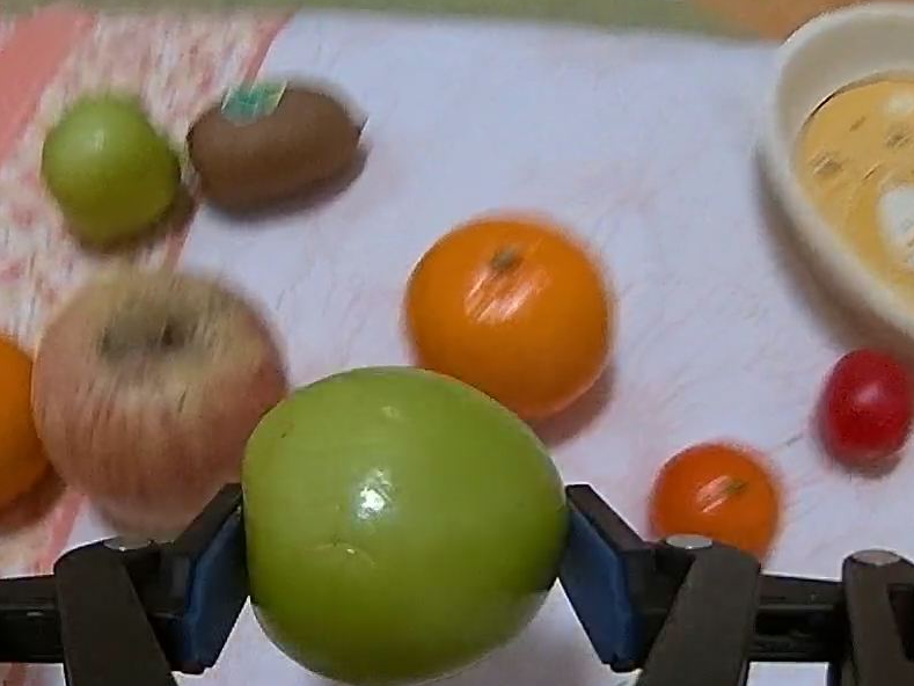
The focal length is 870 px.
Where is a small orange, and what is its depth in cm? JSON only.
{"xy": [506, 304], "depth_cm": 22.6}
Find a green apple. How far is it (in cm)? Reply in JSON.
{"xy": [403, 508], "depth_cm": 11.1}
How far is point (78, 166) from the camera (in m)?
0.29
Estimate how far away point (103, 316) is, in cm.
21.6
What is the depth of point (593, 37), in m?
0.37
